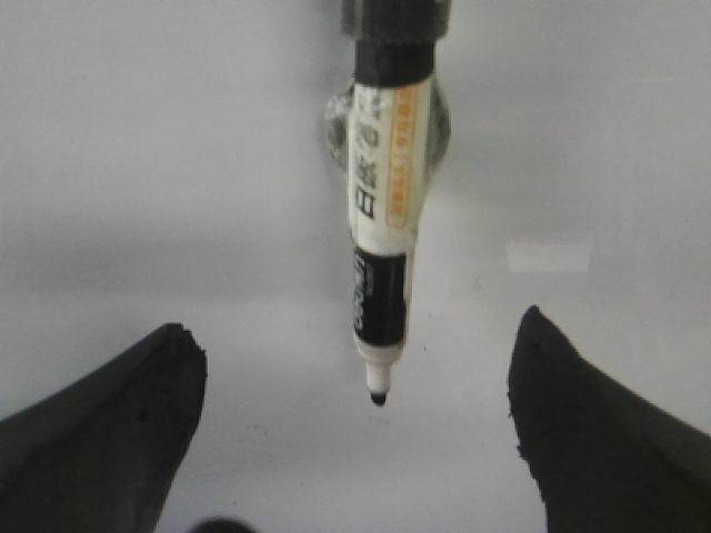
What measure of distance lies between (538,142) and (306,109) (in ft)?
0.192

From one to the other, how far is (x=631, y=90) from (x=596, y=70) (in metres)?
0.011

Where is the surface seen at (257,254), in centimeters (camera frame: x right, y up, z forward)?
(-2.9, -0.4, 15.9)

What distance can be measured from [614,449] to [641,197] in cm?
8.9

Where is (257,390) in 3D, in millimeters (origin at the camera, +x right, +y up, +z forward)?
(-36, -53, 196)

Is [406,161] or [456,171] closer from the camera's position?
[406,161]

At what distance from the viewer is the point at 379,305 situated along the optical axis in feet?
0.445

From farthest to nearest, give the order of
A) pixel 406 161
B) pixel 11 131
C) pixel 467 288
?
pixel 467 288
pixel 11 131
pixel 406 161

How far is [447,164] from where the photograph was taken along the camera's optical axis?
0.465 ft

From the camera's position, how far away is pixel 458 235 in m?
0.155

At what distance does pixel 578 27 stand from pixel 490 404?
0.132 metres

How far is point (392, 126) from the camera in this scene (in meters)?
0.109

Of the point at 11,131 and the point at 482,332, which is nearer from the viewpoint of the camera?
the point at 11,131

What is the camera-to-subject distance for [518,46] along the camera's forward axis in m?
0.124

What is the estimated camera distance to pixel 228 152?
140mm

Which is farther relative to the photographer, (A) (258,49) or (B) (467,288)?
(B) (467,288)

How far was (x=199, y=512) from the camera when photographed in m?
0.245

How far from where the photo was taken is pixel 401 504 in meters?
0.241

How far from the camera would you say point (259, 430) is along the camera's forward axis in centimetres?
20.9

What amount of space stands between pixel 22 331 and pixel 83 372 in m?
0.024

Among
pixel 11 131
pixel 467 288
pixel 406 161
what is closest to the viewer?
pixel 406 161

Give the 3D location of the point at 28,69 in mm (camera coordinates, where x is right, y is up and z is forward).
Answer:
(-76, 40, 127)

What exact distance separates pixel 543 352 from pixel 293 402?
0.121 meters
